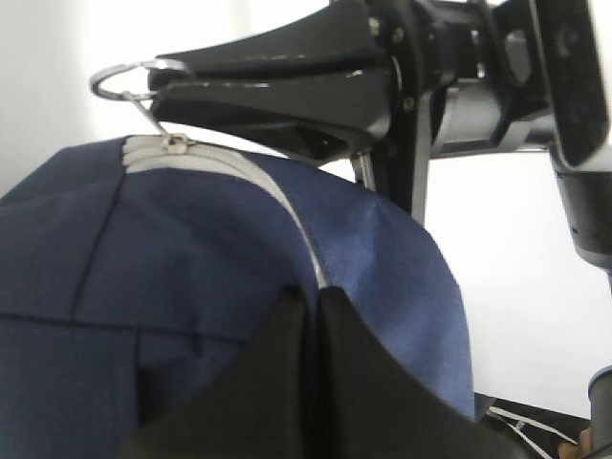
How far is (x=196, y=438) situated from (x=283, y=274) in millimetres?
61

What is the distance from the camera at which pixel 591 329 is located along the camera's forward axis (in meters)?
0.637

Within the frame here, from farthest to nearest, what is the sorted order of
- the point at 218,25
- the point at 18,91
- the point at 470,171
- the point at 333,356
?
the point at 470,171
the point at 218,25
the point at 18,91
the point at 333,356

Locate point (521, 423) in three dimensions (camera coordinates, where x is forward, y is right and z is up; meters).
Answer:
(1.239, 0.562, -0.546)

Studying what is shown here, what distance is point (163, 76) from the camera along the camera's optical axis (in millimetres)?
107

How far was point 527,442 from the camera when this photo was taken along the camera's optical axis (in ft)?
3.946

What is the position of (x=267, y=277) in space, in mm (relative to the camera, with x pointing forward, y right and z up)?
(117, -10, -16)

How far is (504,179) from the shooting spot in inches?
22.56

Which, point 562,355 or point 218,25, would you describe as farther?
point 562,355

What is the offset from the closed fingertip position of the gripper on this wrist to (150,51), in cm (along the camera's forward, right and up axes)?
(17.4, -9.9, 13.3)

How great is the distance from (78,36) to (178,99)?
18.5cm

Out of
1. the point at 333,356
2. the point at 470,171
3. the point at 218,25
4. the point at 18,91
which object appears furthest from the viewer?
the point at 470,171

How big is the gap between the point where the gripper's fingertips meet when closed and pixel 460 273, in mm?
573

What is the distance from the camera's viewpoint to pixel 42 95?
0.777ft

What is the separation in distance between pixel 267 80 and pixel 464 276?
1.963 feet

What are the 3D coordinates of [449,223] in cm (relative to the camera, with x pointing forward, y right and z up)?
(62.1, 18.9, -1.2)

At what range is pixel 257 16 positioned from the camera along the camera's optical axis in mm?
392

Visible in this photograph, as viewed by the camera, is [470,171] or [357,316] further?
[470,171]

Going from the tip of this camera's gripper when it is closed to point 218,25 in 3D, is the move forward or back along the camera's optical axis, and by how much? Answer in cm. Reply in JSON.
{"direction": "forward", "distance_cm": 22.9}

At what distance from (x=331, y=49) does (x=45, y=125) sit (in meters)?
0.185

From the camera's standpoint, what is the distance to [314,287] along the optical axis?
0.381 feet

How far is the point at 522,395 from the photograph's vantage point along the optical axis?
2.375 ft

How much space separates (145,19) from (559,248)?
0.537 metres

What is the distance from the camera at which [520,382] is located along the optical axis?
71.3 cm

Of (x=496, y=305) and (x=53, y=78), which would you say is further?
(x=496, y=305)

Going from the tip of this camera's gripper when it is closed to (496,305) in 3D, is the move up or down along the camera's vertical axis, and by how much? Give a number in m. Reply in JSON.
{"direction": "down", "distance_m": 0.096}

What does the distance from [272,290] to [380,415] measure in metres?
0.054
